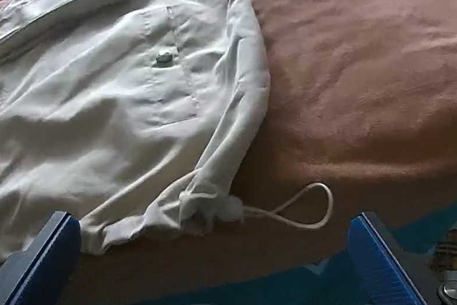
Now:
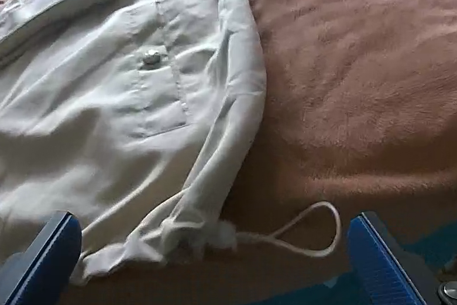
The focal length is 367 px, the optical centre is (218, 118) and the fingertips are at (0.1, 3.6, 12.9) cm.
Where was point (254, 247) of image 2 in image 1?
[258, 220]
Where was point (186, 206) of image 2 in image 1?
[202, 180]
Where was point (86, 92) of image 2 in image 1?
[103, 85]
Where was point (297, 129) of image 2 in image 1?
[294, 123]
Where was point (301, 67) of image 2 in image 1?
[299, 71]
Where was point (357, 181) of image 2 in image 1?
[347, 168]
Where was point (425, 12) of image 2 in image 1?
[411, 28]
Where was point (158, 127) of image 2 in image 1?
[172, 117]
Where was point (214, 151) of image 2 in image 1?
[226, 136]
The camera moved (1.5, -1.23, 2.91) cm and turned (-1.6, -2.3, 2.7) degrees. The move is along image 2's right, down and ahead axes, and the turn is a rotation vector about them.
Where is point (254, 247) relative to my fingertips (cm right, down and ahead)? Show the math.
Match in image 1: (258, 220)
Lens distortion: small
With the camera's turn undone = (258, 220) rotated by (1.6, 2.3, -2.7) degrees = (277, 207)
Parallax in y = 207 - 247 = -40 px
Pixels from centre = 207 - 118 = 89 px
Depth = (focal length · move down - pixels from centre · move ahead) / parallax = (367 · (-1.23) - 89 · 2.91) / (-40) = (-451.41 - 258.99) / (-40) = -710.4 / (-40) = 17.8 cm
Right of the camera ≈ 1.8 cm
Down from the camera ≈ 6.6 cm
From the fingertips = (right, down, depth) - fingertips = (1.8, 6.6, 17.8) - (0.1, 3.6, 12.9) = (1.7, 3.0, 4.9) cm
Would the fingertips close on that exact spot? no
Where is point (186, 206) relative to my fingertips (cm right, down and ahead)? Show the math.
Match in image 1: (202, 180)
Lens distortion: small
With the camera's turn undone = (202, 180) rotated by (1.6, 2.3, -2.7) degrees = (219, 170)
Parallax in y = 170 - 206 = -36 px
Pixels from centre = 170 - 118 = 52 px
Depth = (focal length · move down - pixels from centre · move ahead) / parallax = (367 · (-1.23) - 52 · 2.91) / (-36) = (-451.41 - 151.32) / (-36) = -602.73 / (-36) = 16.7 cm
Right of the camera = (x - centre x) · depth / focal length = (186 - 218) · 16.7 / 367 = -1.5 cm
Down from the camera = (y - centre y) · depth / focal length = (206 - 118) · 16.7 / 367 = 4.0 cm
From the fingertips = (right, down, depth) - fingertips = (-1.5, 4.0, 16.7) - (0.1, 3.6, 12.9) = (-1.6, 0.4, 3.8) cm
Would the fingertips close on that exact spot? no
